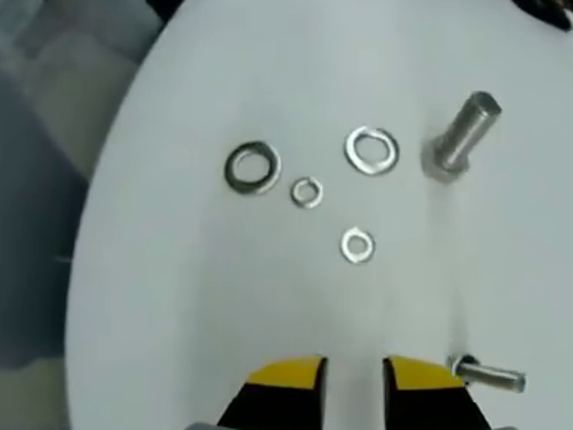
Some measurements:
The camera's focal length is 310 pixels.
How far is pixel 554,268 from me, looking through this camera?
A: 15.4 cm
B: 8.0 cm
A
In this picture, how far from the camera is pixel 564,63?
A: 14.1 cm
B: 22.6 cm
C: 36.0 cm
B
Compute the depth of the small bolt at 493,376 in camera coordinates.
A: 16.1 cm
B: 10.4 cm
B
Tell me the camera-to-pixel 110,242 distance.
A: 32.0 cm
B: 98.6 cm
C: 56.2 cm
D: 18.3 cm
D
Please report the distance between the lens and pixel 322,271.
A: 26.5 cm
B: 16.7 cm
B
